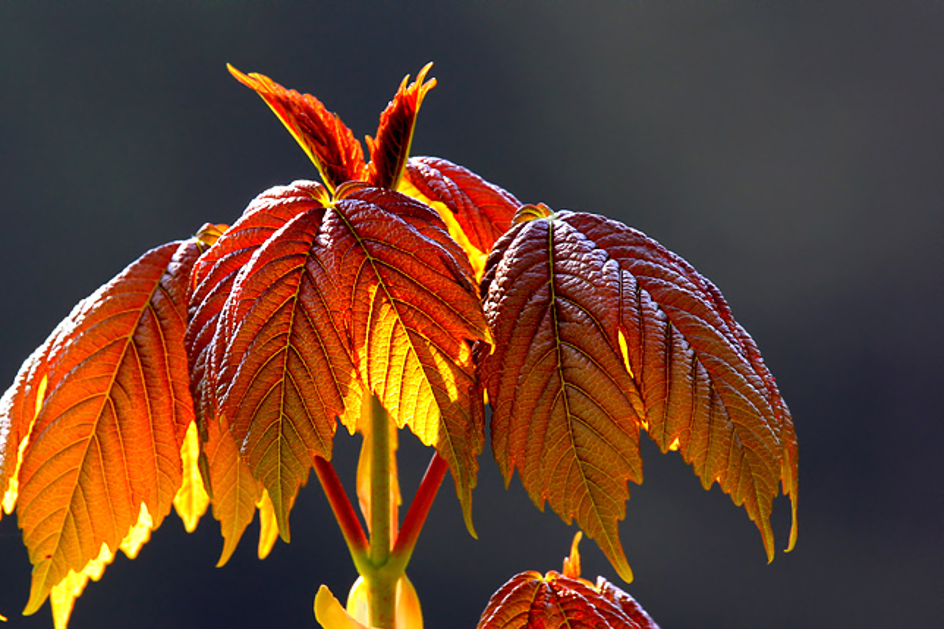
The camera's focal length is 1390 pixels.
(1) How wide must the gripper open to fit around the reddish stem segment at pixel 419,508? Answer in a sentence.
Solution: I'd estimate 0.2 cm.
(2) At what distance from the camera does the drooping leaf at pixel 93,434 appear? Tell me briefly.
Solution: Estimated at 13.0 cm.
